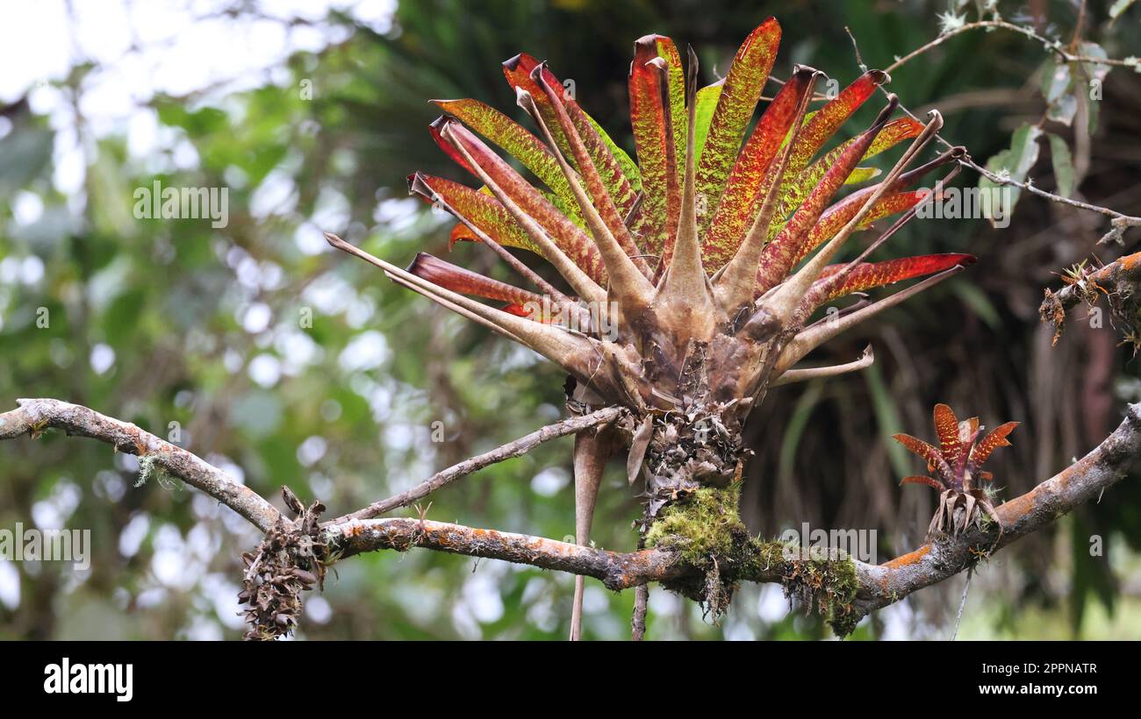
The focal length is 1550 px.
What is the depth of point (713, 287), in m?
1.471
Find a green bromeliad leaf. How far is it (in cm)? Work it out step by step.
Location: (734, 115)
Endpoints: (699, 231), (771, 17)
Span in the image = √((771 - 699)² + (231 - 17)²) = 226 px
Physical span ≈ 21.3 cm
Depth = focal length × physical span / span in the image = 1550 × 21.3 / 226 = 146.1 cm
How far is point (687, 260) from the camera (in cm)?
143.4
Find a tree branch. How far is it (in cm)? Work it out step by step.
Location: (592, 558)
Endpoints: (0, 438), (1118, 479)
Span in the image = √((1118 - 0)² + (479 - 438)²) = 1119 px
Physical span ≈ 97.4 cm
Depth = focal length × physical span / span in the image = 1550 × 97.4 / 1119 = 134.9 cm
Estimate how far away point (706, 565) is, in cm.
138.3
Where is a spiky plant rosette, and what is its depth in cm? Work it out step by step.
Location: (673, 246)
Endpoints: (331, 242), (961, 155)
Span in the image = √((961 - 331)² + (242 - 155)²) = 636 px
Physical span ≈ 60.2 cm
Depth = focal length × physical span / span in the image = 1550 × 60.2 / 636 = 146.7 cm
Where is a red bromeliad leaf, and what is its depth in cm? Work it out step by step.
Location: (654, 147)
Endpoints: (645, 38), (661, 250)
Span in the image = √((661 - 645)² + (250 - 38)²) = 213 px
Physical span ≈ 20.4 cm
Depth = focal length × physical span / span in the image = 1550 × 20.4 / 213 = 148.5 cm
